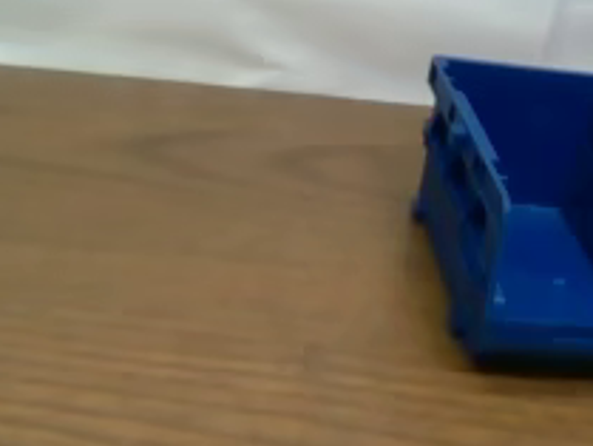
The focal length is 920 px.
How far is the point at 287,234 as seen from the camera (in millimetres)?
466

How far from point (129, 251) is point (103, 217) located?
32 mm

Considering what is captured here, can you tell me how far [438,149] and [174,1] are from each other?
0.217m

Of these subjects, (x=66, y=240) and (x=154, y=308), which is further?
(x=66, y=240)

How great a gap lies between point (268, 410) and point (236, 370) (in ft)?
0.084

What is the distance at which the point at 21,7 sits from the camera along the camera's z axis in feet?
1.890

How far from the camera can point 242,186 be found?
50.4 cm

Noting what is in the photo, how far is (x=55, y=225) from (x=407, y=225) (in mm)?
181

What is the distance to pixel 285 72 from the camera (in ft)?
1.979

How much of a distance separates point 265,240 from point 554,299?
0.143m

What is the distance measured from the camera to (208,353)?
14.88 inches

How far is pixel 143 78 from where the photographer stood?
603 millimetres

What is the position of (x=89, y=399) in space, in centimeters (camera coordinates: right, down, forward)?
(-7.9, 6.7, 34.7)

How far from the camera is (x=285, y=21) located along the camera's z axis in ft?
1.919

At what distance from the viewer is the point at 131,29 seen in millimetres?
586

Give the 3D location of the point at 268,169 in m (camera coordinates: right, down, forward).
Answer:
(-0.017, -0.030, 0.524)

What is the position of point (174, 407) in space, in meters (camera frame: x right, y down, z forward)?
(-0.047, 0.071, 0.349)

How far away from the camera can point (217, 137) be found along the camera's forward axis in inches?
21.57

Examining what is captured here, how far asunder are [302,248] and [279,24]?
190mm
